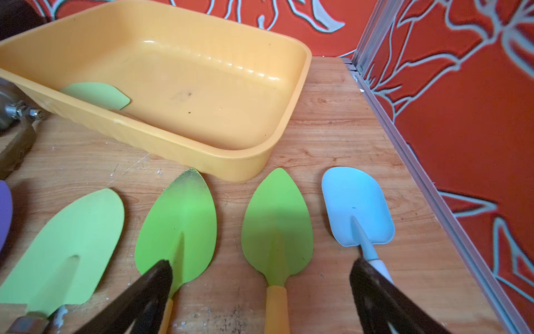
[request] Does the wooden handle near [277, 317] sit on the left-hand side of the gripper in this picture?
[reply] no
[request] Please report the up or down distance, in the wrist camera image, between the gripper's pointing line and the wooden handle near [277, 317]. Give it in meters. Roughly is fine. Just the number. Count up as positive.
[reply] -0.07
